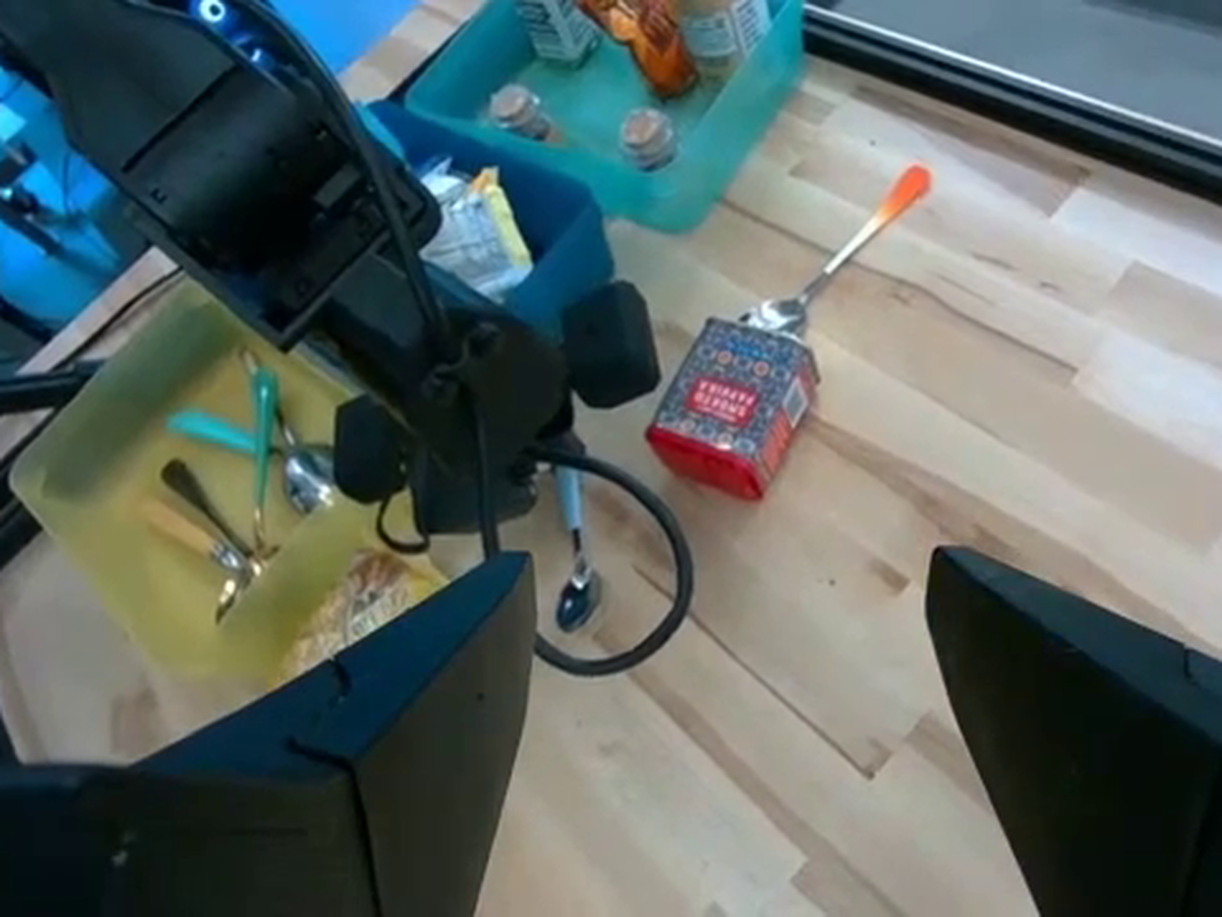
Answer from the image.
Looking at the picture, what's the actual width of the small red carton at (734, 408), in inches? 2.8 in or so.
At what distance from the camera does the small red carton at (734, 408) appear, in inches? Depth: 17.2 in.
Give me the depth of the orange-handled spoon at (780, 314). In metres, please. Close to 0.496 m.
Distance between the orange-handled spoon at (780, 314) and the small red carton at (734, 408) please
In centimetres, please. My estimate is 9.0 cm.
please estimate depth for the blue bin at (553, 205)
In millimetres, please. The camera is 545 mm from the blue bin at (553, 205).
